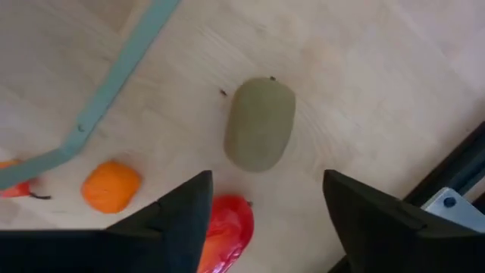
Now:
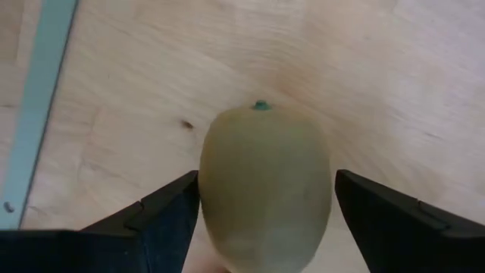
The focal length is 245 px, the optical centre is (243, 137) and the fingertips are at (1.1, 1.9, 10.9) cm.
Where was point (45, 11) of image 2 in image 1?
[151, 7]
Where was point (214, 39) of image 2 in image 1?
[249, 46]
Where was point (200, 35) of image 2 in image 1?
[242, 42]
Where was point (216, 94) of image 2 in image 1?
[243, 76]
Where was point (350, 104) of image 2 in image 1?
[316, 98]
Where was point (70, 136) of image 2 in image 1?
[143, 87]
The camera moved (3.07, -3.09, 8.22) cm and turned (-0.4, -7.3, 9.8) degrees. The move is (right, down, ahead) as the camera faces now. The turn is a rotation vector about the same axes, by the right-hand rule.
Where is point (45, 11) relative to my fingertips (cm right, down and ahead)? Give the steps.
In image 1: (151, 7)
Lens distortion: small
With the camera's turn undone = (151, 7) rotated by (0.4, 7.3, -9.8) degrees = (165, 25)
Parallax in x = 165 − 45 = 120 px
Pixels from centre = 165 − 243 = -78 px
Depth = (focal length × move right − pixels from centre × move ahead) ÷ parallax = (245 × 3.07 − (-78) × 8.22) ÷ 120 = (752.15 − (-641.16)) ÷ 120 = 1393.31 ÷ 120 = 11.6 cm
Right of the camera = (x − centre x) × depth ÷ focal length = (45 − 243) × 11.6 ÷ 245 = -9.4 cm
Down from the camera = (y − centre y) × depth ÷ focal length = (11 − 137) × 11.6 ÷ 245 = -6.0 cm
From the fingertips = (right, down, depth) − fingertips = (-9.4, -6.0, 11.6) − (1.1, 1.9, 10.9) = (-10.5, -7.9, 0.7) cm
Would the fingertips close on that exact spot? no
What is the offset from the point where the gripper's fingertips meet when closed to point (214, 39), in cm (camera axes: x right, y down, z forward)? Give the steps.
In image 1: (249, 46)
Lens distortion: small
With the camera's turn undone = (249, 46) rotated by (0.4, 7.3, -9.8) degrees = (264, 41)
Parallax in x = 264 − 214 = 50 px
Pixels from centre = 264 − 243 = 21 px
Depth = (focal length × move right − pixels from centre × move ahead) ÷ parallax = (245 × 3.07 − 21 × 8.22) ÷ 50 = (752.15 − 172.62) ÷ 50 = 579.53 ÷ 50 = 11.6 cm
Right of the camera = (x − centre x) × depth ÷ focal length = (214 − 243) × 11.6 ÷ 245 = -1.4 cm
Down from the camera = (y − centre y) × depth ÷ focal length = (39 − 137) × 11.6 ÷ 245 = -4.6 cm
From the fingertips = (right, down, depth) − fingertips = (-1.4, -4.6, 11.6) − (1.1, 1.9, 10.9) = (-2.5, -6.5, 0.7) cm
Would the fingertips close on that exact spot? no
